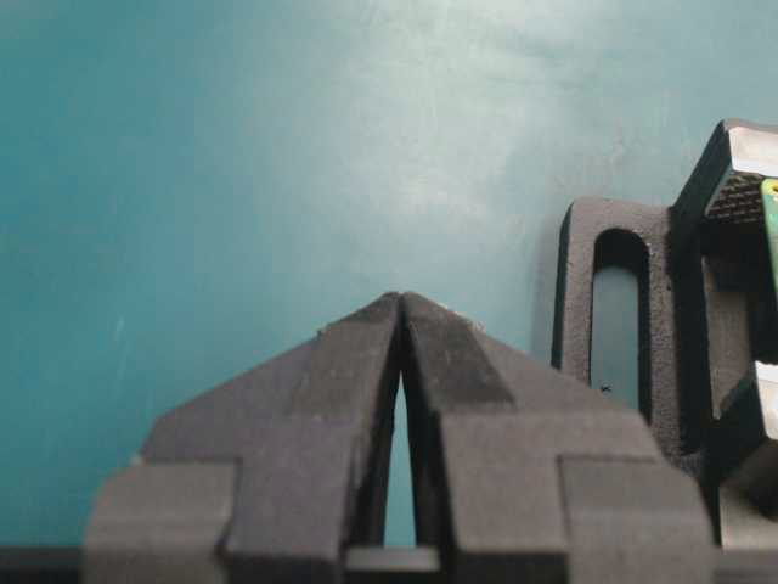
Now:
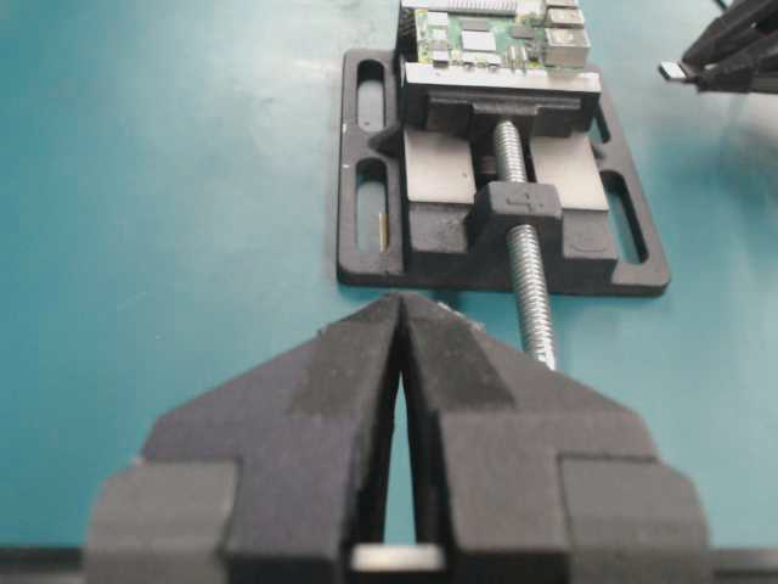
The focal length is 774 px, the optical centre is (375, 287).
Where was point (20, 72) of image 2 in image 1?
out of view
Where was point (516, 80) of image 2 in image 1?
out of view
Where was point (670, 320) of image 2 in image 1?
out of view
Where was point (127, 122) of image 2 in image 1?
[129, 334]
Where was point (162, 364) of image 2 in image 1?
out of view
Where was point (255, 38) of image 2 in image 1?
[402, 145]
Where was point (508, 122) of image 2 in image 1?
out of view
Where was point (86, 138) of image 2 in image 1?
[43, 370]
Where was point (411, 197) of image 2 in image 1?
out of view
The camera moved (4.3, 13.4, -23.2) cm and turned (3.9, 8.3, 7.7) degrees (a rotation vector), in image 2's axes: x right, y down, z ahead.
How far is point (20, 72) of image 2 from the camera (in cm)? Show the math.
In image 1: out of view, so can't triangulate
Depth by eye ≈ 46.5 cm
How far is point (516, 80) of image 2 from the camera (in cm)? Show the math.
In image 1: out of view, so can't triangulate
Depth by eye ≈ 40.0 cm
